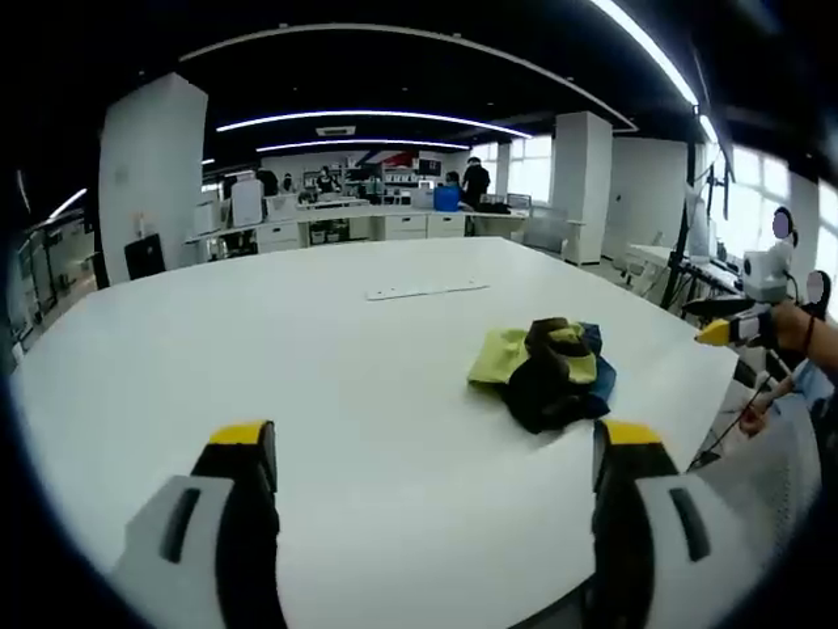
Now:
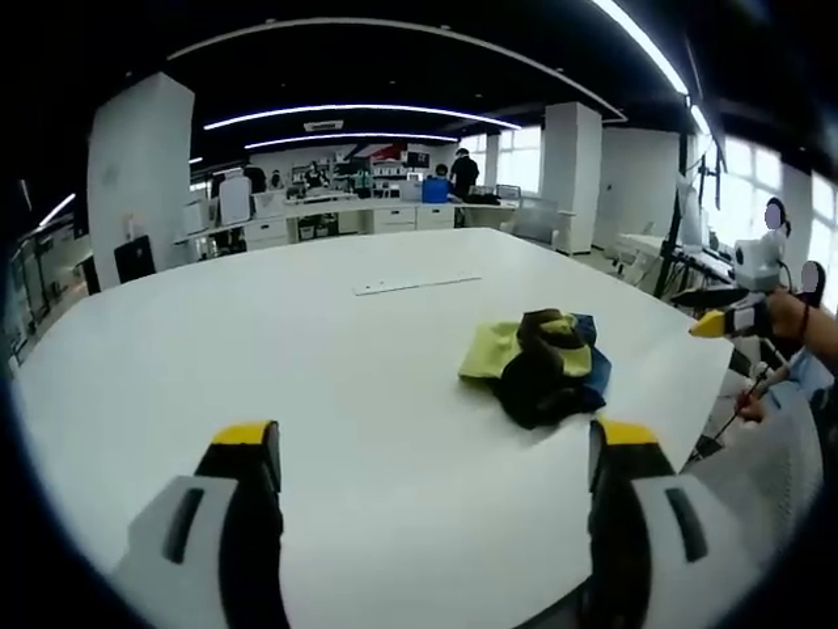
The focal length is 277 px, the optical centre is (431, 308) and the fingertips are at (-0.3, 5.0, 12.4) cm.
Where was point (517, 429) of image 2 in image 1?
[524, 433]
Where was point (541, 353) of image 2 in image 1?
[548, 360]
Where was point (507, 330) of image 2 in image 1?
[515, 337]
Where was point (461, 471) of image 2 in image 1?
[468, 472]
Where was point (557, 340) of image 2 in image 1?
[564, 348]
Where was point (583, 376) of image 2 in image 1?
[588, 384]
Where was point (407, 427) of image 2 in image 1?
[417, 430]
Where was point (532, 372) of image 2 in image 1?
[539, 378]
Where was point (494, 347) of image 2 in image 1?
[502, 353]
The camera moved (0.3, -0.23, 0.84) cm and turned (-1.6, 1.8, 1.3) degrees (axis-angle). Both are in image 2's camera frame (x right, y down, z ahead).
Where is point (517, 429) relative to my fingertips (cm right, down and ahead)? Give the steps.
In image 1: (524, 433)
Lens distortion: too large to triangulate
Depth ≈ 25.6 cm
Right of the camera ≈ 8.9 cm
Down from the camera ≈ 12.5 cm
Offset = (right, down, depth) - fingertips = (8.9, 12.5, 25.6) - (-0.3, 5.0, 12.4) = (9.2, 7.5, 13.2) cm
Between the fingers? no
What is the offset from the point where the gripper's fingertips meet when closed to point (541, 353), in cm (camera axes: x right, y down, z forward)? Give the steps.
In image 1: (548, 360)
Lens distortion: small
With the camera's turn undone = (548, 360) rotated by (1.6, -1.8, -1.3) degrees = (538, 349)
Shift in y = 349 - 353 = -4 px, too small to triangulate
Depth ≈ 27.3 cm
Right of the camera ≈ 11.6 cm
Down from the camera ≈ 4.8 cm
Offset = (right, down, depth) - fingertips = (11.6, 4.8, 27.3) - (-0.3, 5.0, 12.4) = (11.9, -0.2, 14.9) cm
Between the fingers? no
